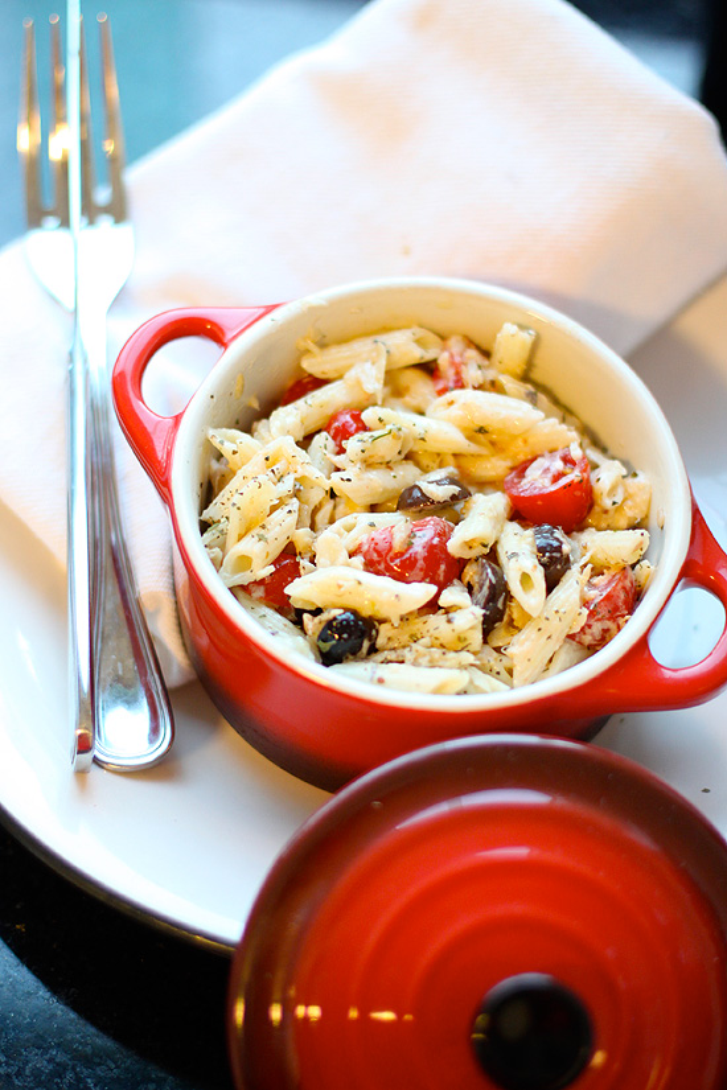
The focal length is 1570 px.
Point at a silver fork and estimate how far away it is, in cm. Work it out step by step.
Location: (93, 497)
Edge pixels: (56, 16), (119, 766)
Apparent size = sqrt((119 - 56)^2 + (766 - 16)^2) = 753 px
Physical size: about 16.5 cm
Depth = focal length * physical size / apparent size = 1570 * 16.5 / 753 = 34.4 cm
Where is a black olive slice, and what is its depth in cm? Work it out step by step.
Location: (487, 591)
Edge pixels: (479, 556), (495, 625)
Apparent size = sqrt((495 - 479)^2 + (625 - 556)^2) = 71 px
Physical size: about 1.4 cm
Depth = focal length * physical size / apparent size = 1570 * 1.4 / 71 = 31.0 cm
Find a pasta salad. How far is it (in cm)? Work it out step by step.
Location: (427, 517)
Edge pixels: (209, 465), (649, 568)
Apparent size = sqrt((649 - 209)^2 + (568 - 465)^2) = 452 px
Physical size: about 9.4 cm
Depth = focal length * physical size / apparent size = 1570 * 9.4 / 452 = 32.7 cm
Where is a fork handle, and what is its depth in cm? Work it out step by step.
Location: (119, 605)
Edge pixels: (87, 324), (135, 768)
Apparent size = sqrt((135 - 87)^2 + (768 - 324)^2) = 447 px
Physical size: about 9.4 cm
Depth = focal length * physical size / apparent size = 1570 * 9.4 / 447 = 33.0 cm
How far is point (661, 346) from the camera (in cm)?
39.9
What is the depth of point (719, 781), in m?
0.331
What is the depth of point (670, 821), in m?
0.277
